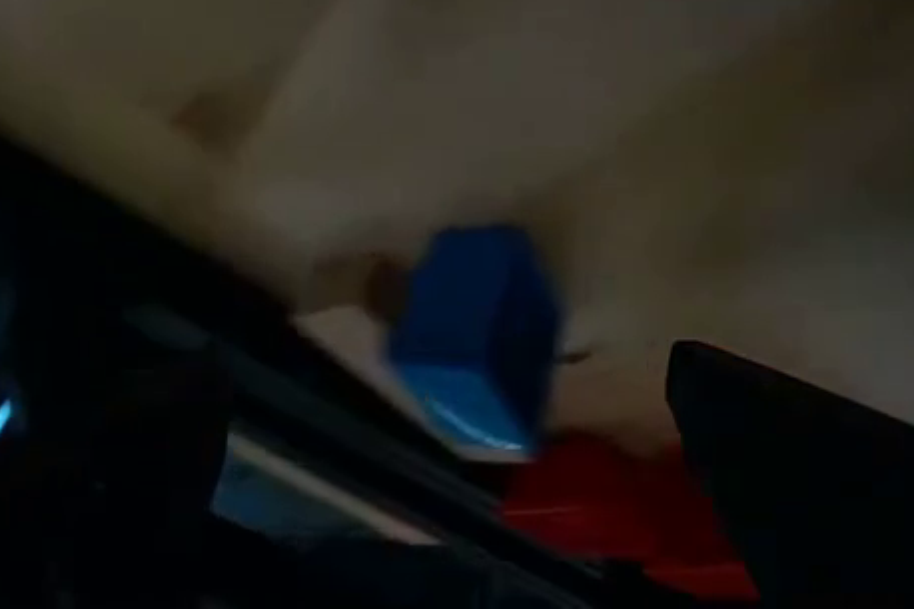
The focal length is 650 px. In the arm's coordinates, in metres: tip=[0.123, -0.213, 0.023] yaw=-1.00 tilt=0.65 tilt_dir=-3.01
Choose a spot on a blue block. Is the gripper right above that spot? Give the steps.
Blue block: at (479, 326)
Spot straight below the gripper: (469, 327)
Error right in the picture ≈ 0.002 m
Error up in the picture ≈ -0.001 m
Picture right, in the arm's axes = (cos(yaw), sin(yaw)) = (cos(-1.00), sin(-1.00)) = (0.540, -0.841)
Picture up, in the arm's axes = (-sin(yaw), cos(yaw)) = (0.841, 0.540)
Move = error right * picture right + error up * picture up = 0.002 * (0.540, -0.841) + (-0.001) * (0.841, 0.540) = (0.000, -0.002) m
Goal = tip + move = (0.123, -0.213) + (0.000, -0.002) = (0.123, -0.215) m
Distance to move = sqrt(0.000^2 + (-0.002)^2) = 0.002 m
Lined up (within 0.02 m)? 0.002 < 0.02, so yes
